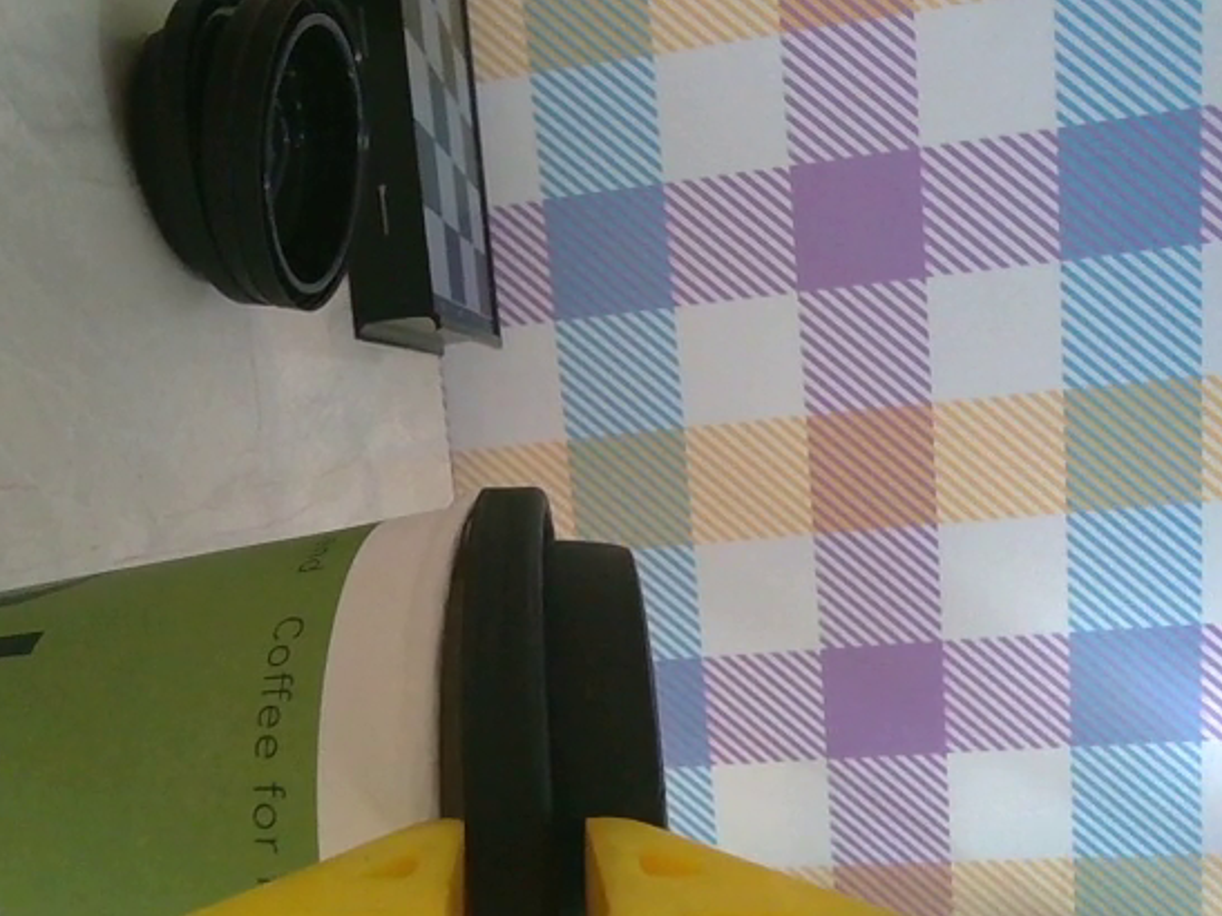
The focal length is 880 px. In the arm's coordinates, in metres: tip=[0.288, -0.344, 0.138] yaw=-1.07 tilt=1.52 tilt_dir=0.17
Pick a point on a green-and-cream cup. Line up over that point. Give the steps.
Green-and-cream cup: at (130, 778)
Where the gripper would land: (526, 866)
Gap right in the image ≈ 0.001 m
Gap up in the image ≈ 0.016 m
Image right, in the arm's axes = (cos(yaw), sin(yaw)) = (cos(-1.07), sin(-1.07)) = (0.480, -0.877)
Image up, in the arm's axes = (-sin(yaw), cos(yaw)) = (0.877, 0.480)
Move = gap right × image right + gap up × image up = 0.001 × (0.480, -0.877) + 0.016 × (0.877, 0.480) = (0.015, 0.007) m
Goal = tip + move = (0.288, -0.344) + (0.015, 0.007) = (0.303, -0.337) m
Distance to move = √(0.015² + 0.007²) = 0.017 m
Already lined up (within 0.02 m)? 0.017 < 0.02, so yes
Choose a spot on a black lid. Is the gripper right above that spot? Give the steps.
Black lid: at (541, 736)
Where the gripper would land: (526, 866)
Gap right in the image ≈ -0.011 m
Gap up in the image ≈ 0.008 m
Image right, in the arm's axes = (cos(yaw), sin(yaw)) = (cos(-1.07), sin(-1.07)) = (0.480, -0.877)
Image up, in the arm's axes = (-sin(yaw), cos(yaw)) = (0.877, 0.480)
Move = gap right × image right + gap up × image up = -0.011 × (0.480, -0.877) + 0.008 × (0.877, 0.480) = (0.002, 0.013) m
Goal = tip + move = (0.288, -0.344) + (0.002, 0.013) = (0.290, -0.331) m
Distance to move = √(0.002² + 0.013²) = 0.013 m
Lined up (within 0.02 m)? 0.013 < 0.02, so yes
